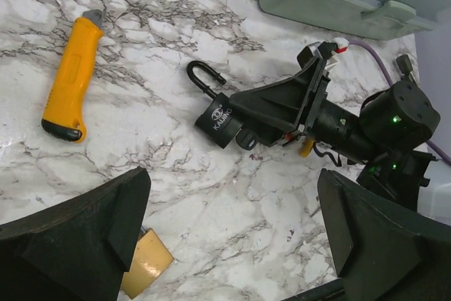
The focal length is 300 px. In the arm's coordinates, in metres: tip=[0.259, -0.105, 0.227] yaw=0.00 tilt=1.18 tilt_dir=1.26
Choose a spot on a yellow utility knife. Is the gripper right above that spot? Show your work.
Yellow utility knife: pixel (62, 121)
Going straight down, the gripper lands at: (119, 188)
Error right in the image ≈ -0.062 m
Error up in the image ≈ 0.059 m
Image right, in the arm's axes = (cos(yaw), sin(yaw)) = (cos(0.00), sin(0.00)) = (1.000, 0.000)
Image up, in the arm's axes = (-sin(yaw), cos(yaw)) = (0.000, 1.000)
Move = error right × image right + error up × image up = -0.062 × (1.000, 0.000) + 0.059 × (0.000, 1.000) = (-0.062, 0.059) m
New position = tip + move = (0.259, -0.105) + (-0.062, 0.059) = (0.197, -0.046) m
Length of the move = √((-0.062)² + 0.059²) = 0.086 m
Lined up (within 0.02 m)? 0.086 ≥ 0.02, so no
